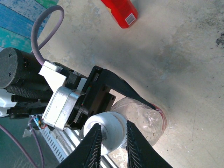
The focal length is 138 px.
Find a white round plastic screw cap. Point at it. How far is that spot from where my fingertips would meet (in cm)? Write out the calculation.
Where the fingertips would meet: at (114, 129), depth: about 9.6 cm
White round plastic screw cap: at (112, 135), depth: about 10.2 cm
Ahead = object depth - fingertip depth = 10.2 - 9.6 = 0.6 cm
Right of the fingertips: about -0.1 cm
Down from the fingertips: about 0.7 cm
Total distance = sqrt(ahead^2 + right^2 + down^2) = sqrt(0.6^2 + (-0.1)^2 + 0.7^2) = 0.9 cm
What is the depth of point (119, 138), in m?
0.105
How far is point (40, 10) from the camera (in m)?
0.604
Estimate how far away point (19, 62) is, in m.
0.171
